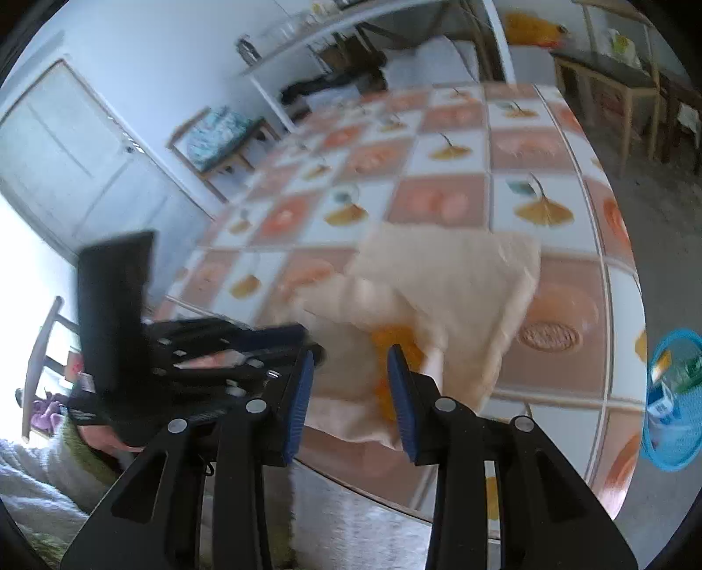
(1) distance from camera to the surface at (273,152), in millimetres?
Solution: 539 millimetres
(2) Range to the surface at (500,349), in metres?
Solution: 0.136 metres
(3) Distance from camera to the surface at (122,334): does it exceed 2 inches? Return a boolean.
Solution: true
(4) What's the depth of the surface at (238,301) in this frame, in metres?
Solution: 0.284 metres
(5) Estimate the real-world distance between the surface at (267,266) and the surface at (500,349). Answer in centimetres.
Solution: 24.5 centimetres
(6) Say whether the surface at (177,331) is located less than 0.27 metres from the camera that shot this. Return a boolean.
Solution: true
